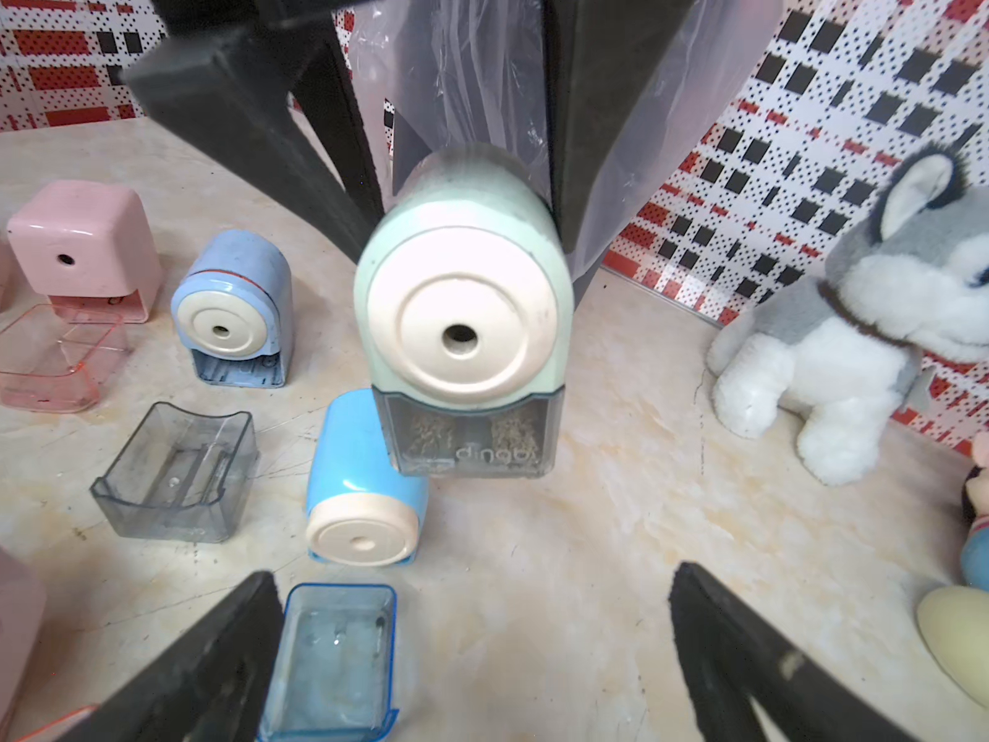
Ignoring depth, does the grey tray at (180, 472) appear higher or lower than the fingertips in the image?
higher
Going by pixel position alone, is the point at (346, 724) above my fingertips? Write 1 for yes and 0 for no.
0
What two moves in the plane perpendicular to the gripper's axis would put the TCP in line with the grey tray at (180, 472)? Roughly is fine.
18 cm left, then 8 cm down
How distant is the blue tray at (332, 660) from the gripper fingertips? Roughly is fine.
15 cm
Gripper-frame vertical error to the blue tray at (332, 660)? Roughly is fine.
12 cm down
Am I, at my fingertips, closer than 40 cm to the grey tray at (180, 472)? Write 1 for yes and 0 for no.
1
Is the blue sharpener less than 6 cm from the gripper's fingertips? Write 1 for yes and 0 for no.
0
